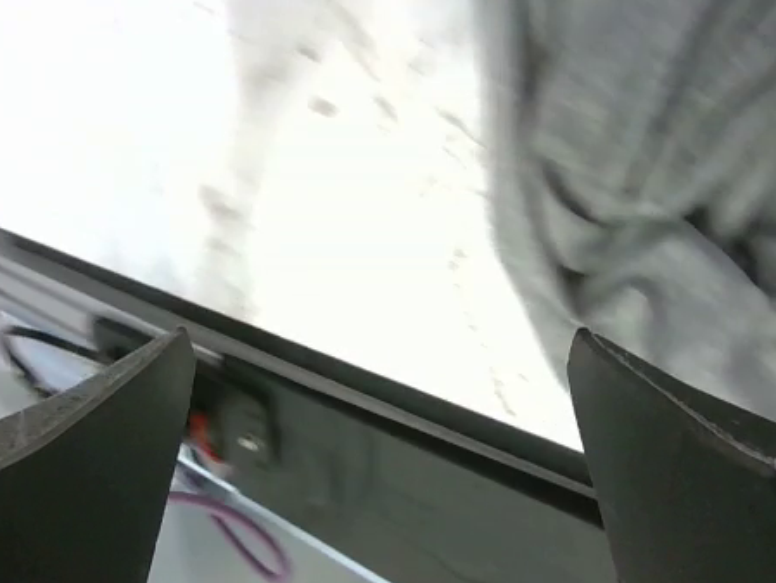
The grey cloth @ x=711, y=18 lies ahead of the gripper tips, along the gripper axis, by 10.5 cm.
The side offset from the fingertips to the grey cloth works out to 10.1 cm right.
